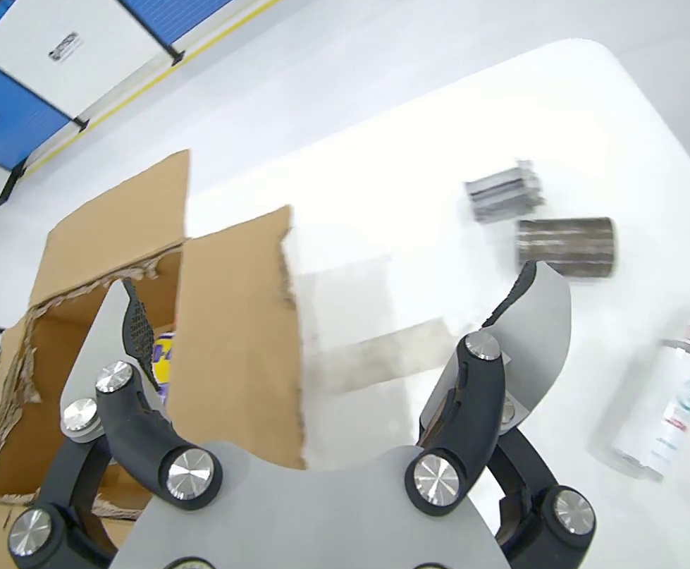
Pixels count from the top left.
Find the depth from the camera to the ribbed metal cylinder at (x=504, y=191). 0.326 metres
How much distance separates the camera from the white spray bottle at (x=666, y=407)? 0.235 metres
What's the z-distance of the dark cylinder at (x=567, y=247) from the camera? 0.286 metres
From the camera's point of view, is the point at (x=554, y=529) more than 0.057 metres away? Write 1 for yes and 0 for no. 1
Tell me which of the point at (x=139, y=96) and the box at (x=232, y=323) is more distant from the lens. the point at (x=139, y=96)
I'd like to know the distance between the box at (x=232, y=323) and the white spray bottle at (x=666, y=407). 0.317 metres
